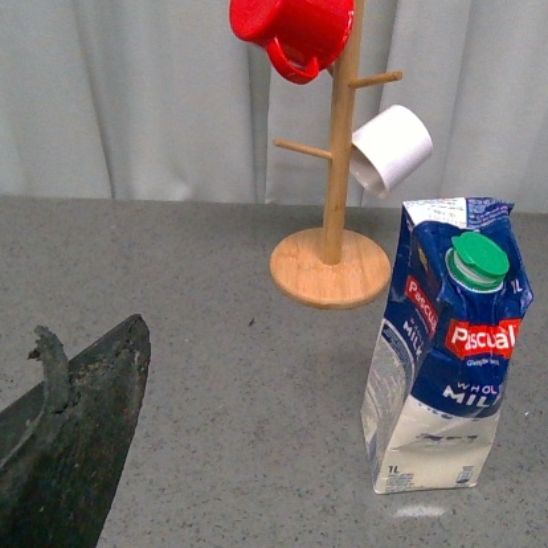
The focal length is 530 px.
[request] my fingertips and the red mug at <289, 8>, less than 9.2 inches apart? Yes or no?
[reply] No.
